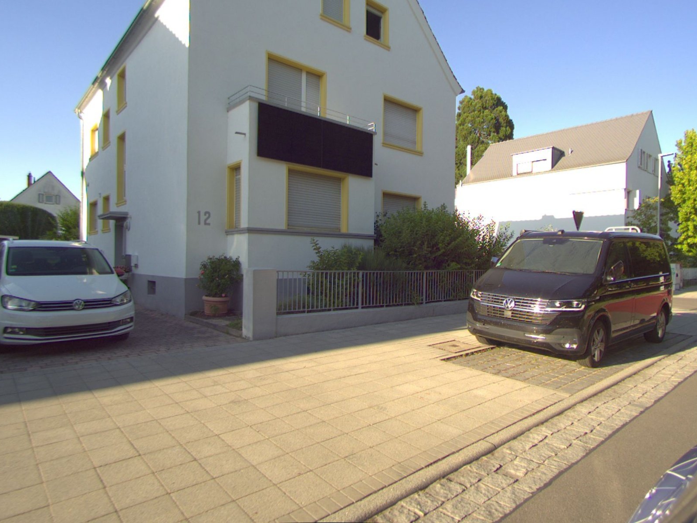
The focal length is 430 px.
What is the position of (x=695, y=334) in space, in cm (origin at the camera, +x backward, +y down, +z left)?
(-878, 138, -682)

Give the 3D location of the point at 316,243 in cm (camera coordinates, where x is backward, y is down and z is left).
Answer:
(-866, -34, 66)

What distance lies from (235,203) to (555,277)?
6.89 meters

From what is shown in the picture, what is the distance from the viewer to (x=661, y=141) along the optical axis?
32513mm

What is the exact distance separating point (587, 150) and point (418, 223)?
1038 inches

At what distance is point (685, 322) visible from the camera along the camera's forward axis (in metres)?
10.5

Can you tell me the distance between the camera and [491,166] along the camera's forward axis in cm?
3692

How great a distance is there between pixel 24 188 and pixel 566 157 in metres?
59.4

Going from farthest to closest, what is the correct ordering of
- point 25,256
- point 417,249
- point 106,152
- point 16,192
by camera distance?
point 16,192 → point 106,152 → point 417,249 → point 25,256

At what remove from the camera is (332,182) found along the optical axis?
36.2ft

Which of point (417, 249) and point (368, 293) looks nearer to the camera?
point (368, 293)

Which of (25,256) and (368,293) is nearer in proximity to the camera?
(25,256)

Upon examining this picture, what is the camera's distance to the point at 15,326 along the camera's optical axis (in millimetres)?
5586

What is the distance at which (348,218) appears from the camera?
11219mm

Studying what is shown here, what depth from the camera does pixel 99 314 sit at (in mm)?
6090

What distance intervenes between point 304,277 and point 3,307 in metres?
5.65

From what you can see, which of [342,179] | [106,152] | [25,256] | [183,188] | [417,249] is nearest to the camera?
[25,256]

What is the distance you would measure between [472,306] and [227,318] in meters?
4.81

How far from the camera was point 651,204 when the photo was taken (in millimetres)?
25820

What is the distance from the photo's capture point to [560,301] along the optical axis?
6098 millimetres

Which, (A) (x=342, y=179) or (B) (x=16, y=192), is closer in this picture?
(A) (x=342, y=179)

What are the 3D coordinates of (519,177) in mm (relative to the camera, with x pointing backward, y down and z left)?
(-33130, -6136, -12856)

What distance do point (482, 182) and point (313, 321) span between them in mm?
30573
